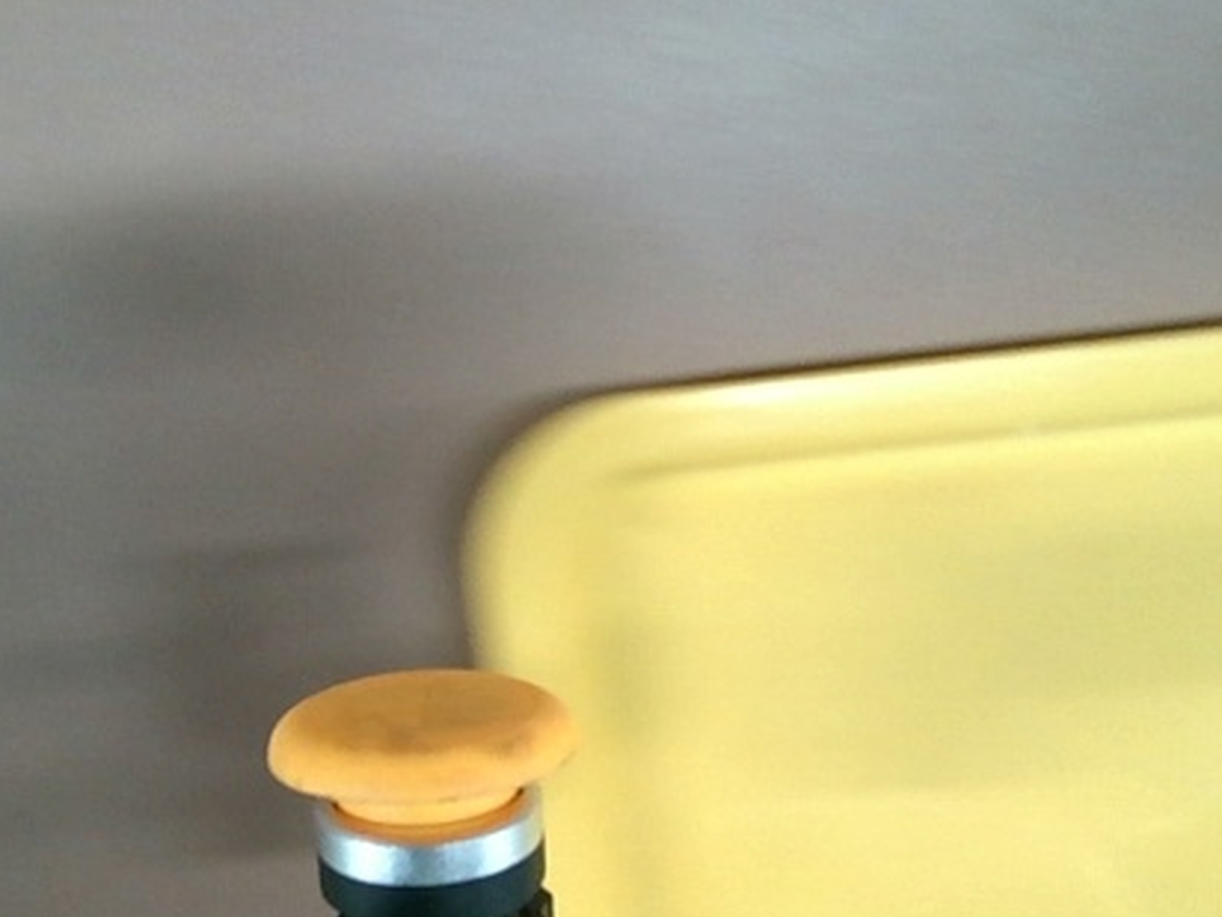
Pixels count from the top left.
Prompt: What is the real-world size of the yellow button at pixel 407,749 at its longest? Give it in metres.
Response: Approx. 0.038 metres.

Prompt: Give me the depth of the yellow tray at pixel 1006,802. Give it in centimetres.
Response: Approx. 29.4 centimetres.

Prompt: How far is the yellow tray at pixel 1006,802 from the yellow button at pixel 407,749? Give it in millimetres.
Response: Approx. 209 millimetres.

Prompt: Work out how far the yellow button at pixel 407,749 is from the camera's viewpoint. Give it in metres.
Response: Approx. 0.142 metres.

